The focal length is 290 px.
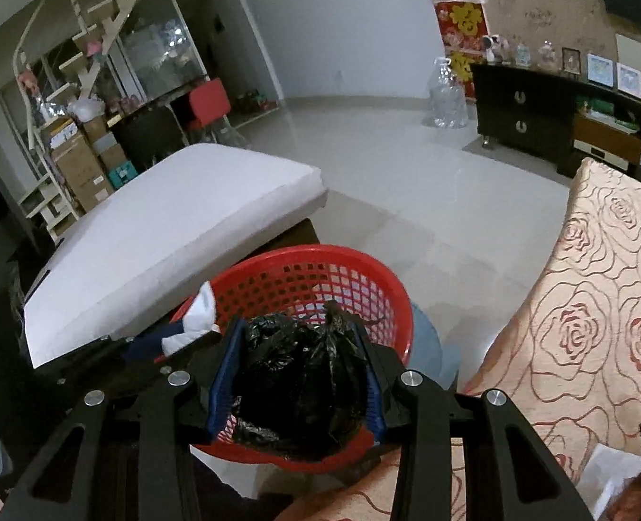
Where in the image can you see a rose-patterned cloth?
(591, 319)

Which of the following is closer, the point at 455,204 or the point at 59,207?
the point at 455,204

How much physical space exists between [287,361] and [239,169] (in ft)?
1.849

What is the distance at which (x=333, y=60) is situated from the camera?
2226 millimetres

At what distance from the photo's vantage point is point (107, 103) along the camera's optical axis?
6.288 feet

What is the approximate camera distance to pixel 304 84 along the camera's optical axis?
9.192 ft

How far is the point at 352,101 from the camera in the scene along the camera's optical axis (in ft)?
7.911

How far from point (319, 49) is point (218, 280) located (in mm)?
2812

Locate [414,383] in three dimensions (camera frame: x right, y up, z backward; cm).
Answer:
(2.7, -3.5, -7.5)

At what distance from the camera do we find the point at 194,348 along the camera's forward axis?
0.156m

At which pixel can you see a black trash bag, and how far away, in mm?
(300, 390), 92 mm

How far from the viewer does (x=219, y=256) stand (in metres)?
0.459

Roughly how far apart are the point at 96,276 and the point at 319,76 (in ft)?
9.341

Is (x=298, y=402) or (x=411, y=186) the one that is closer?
(x=298, y=402)

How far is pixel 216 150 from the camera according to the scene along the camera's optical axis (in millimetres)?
769

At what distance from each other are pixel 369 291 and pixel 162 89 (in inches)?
137.99

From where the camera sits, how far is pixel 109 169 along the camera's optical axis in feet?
5.835

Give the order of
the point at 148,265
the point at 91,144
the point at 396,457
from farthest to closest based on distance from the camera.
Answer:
the point at 91,144
the point at 148,265
the point at 396,457

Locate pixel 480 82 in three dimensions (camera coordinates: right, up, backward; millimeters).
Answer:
(743, 788, -995)
